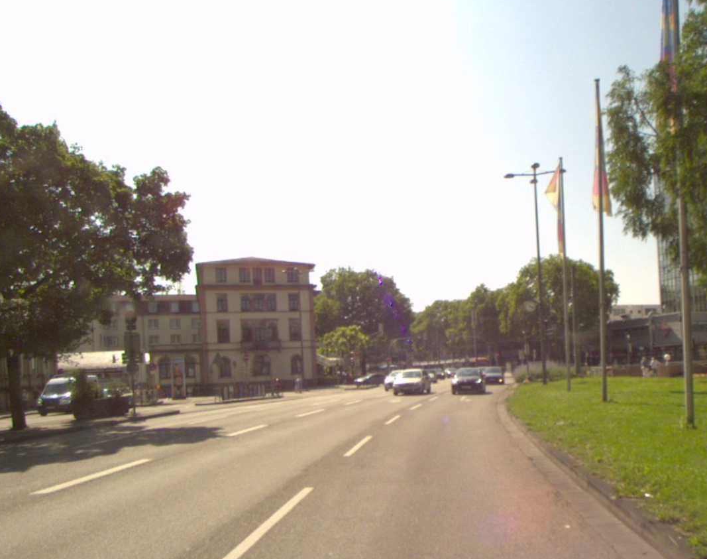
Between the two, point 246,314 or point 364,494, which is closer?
point 364,494

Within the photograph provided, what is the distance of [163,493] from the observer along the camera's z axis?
27.9ft

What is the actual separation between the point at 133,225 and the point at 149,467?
14479mm

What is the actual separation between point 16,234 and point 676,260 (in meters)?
17.3

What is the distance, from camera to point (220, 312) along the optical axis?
76.7m

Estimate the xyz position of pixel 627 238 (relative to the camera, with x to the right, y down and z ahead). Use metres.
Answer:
(6.56, -0.95, 13.96)

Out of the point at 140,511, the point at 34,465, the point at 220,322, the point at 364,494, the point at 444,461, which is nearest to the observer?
the point at 140,511

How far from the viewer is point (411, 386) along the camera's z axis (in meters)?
33.0

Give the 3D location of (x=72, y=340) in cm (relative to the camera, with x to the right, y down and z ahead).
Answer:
(-924, 220, 2132)

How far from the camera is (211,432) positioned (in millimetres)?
17543

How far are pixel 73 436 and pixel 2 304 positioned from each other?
5048mm

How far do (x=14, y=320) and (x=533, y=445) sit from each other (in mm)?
16969

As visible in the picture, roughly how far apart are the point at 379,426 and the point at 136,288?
11042 millimetres

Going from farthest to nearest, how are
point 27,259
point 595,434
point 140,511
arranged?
1. point 27,259
2. point 595,434
3. point 140,511

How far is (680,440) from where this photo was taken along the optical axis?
989cm

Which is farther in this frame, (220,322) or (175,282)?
(220,322)

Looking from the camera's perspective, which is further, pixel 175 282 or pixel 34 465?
pixel 175 282

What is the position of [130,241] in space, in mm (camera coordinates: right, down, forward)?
(-7155, -1070, 21274)

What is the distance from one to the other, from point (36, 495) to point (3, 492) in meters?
1.02

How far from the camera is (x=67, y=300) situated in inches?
933

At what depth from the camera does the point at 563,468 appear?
8484 millimetres

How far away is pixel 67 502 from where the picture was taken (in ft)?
27.0

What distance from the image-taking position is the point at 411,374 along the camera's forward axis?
3565 centimetres
